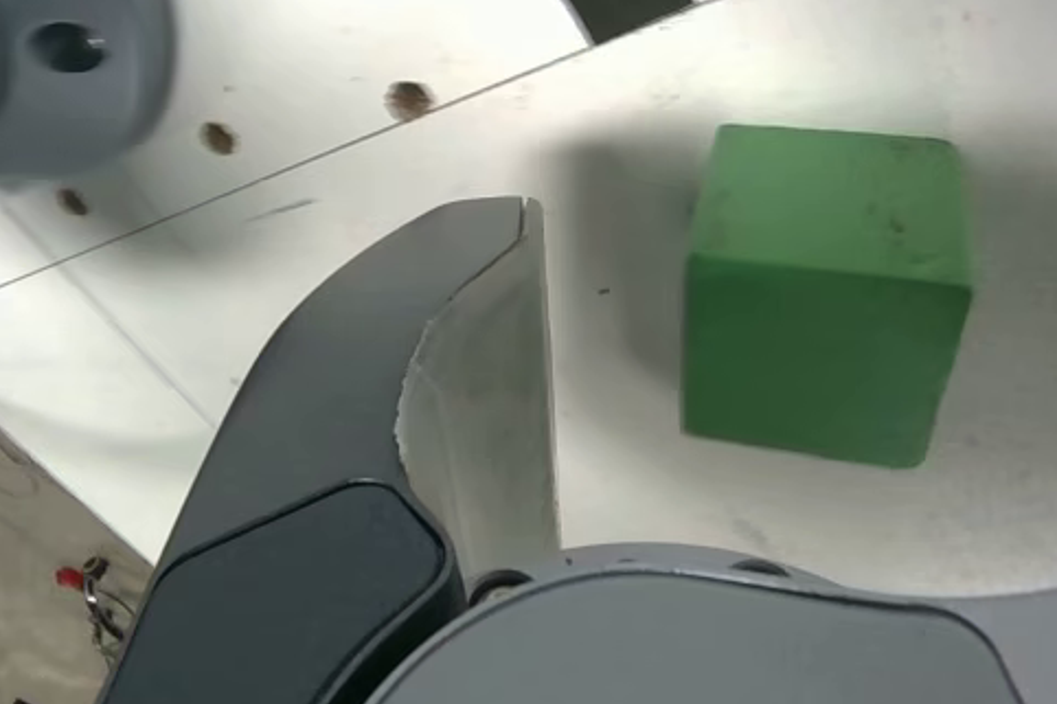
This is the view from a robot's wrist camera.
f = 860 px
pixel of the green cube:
(827, 294)
